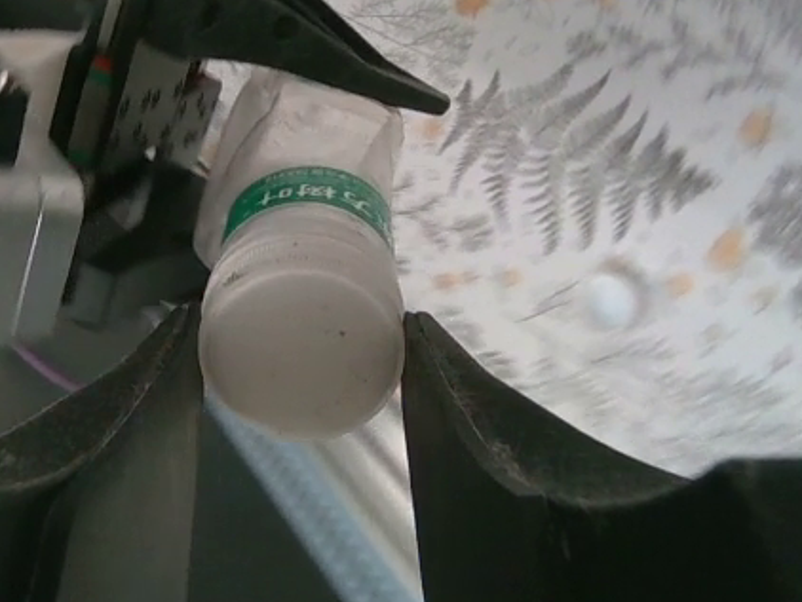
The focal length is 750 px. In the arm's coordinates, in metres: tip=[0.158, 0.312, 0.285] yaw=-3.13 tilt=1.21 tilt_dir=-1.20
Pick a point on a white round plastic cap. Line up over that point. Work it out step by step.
White round plastic cap: pixel (297, 354)
Going straight down, the gripper lands at: (306, 322)
Offset right in the image ≈ 0.007 m
Offset up in the image ≈ -0.006 m
Image right, in the arm's axes = (cos(yaw), sin(yaw)) = (cos(-3.13), sin(-3.13)) = (-1.000, -0.012)
Image up, in the arm's axes = (-sin(yaw), cos(yaw)) = (0.012, -1.000)
Move = offset right × image right + offset up × image up = 0.007 × (-1.000, -0.012) + (-0.006) × (0.012, -1.000) = (-0.007, 0.006) m
Target = tip + move = (0.158, 0.312) + (-0.007, 0.006) = (0.151, 0.318) m
Length of the move = √((-0.007)² + 0.006²) = 0.009 m
Lined up already (within 0.02 m)? 0.009 < 0.02, so yes
